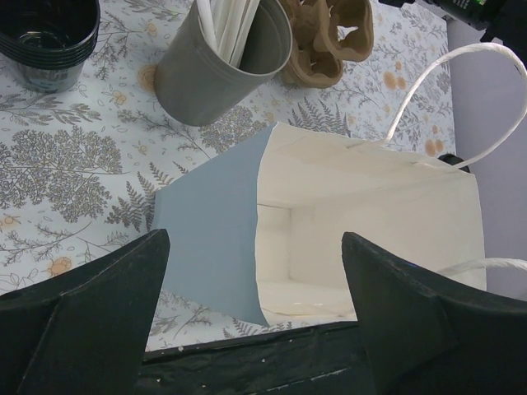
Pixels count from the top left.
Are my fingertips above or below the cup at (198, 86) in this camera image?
Below
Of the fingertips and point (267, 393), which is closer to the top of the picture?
The fingertips
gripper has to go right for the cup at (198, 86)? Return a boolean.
False
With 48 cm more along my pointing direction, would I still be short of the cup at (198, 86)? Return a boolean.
False
